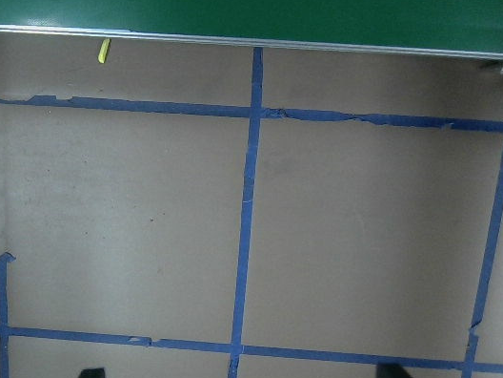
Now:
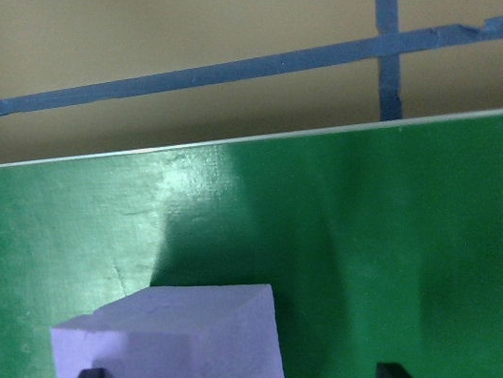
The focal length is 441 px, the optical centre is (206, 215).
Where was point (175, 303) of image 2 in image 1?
out of view
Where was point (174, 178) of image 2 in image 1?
out of view
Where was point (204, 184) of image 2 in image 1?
out of view
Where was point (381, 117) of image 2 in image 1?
out of view
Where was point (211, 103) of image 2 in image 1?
out of view
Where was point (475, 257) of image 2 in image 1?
out of view
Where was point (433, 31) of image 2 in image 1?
out of view
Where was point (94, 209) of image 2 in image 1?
out of view
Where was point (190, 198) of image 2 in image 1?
out of view
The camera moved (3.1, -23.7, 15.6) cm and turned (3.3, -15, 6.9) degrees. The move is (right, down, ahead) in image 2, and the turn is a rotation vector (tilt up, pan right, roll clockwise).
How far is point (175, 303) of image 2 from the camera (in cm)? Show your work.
In image 1: out of view, so can't triangulate
Depth by eye ≈ 16.3 cm
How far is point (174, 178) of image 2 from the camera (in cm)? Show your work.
In image 1: out of view, so can't triangulate
Depth by eye ≈ 18.2 cm
